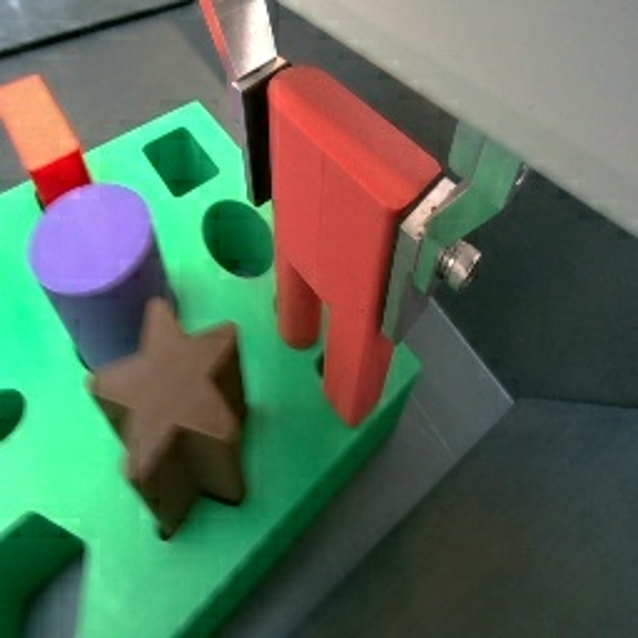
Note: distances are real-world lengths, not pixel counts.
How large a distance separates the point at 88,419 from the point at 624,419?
0.260 m

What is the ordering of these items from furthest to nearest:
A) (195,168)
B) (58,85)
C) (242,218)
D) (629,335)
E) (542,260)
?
(58,85), (195,168), (242,218), (542,260), (629,335)

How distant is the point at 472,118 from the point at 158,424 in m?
0.111

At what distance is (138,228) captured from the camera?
0.167m

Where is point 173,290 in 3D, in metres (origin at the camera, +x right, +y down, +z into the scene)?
(-0.075, -0.012, 0.210)

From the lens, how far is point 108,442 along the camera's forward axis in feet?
0.575

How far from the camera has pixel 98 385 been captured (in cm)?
13.3

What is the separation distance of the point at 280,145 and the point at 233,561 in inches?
4.81

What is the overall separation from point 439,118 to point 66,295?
0.747ft

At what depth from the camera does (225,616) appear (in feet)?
0.593

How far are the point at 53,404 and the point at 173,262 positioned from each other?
0.081m

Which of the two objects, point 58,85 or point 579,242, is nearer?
point 579,242

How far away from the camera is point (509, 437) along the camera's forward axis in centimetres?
22.3

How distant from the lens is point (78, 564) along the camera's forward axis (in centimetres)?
19.7

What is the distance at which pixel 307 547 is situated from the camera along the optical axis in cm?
20.6

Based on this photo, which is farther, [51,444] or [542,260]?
[542,260]

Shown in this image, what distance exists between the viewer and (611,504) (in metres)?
0.159

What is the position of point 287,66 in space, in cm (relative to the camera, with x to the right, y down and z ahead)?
(-0.8, -6.7, 13.7)

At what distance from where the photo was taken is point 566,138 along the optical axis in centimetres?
6.3

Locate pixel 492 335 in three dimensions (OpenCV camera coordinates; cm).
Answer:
(12.0, 0.8, 25.7)

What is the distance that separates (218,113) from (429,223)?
0.332 meters

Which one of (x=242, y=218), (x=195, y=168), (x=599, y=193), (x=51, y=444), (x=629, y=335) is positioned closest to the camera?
(x=599, y=193)

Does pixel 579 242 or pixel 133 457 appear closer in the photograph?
pixel 133 457
